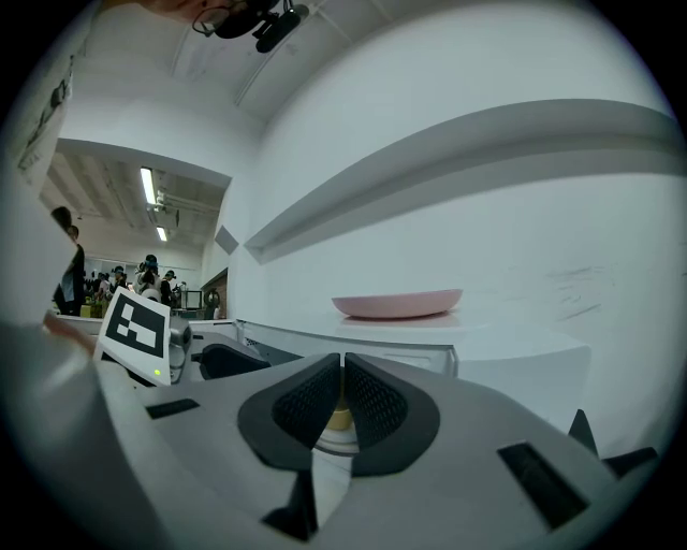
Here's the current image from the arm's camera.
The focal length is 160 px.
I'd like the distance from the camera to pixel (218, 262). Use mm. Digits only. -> 2290
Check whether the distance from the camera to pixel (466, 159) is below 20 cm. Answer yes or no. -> No
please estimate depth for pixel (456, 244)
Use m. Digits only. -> 0.434
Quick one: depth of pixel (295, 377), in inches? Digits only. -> 2.7
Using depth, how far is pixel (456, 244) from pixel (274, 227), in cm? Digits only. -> 95.7
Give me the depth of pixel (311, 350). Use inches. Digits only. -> 7.0
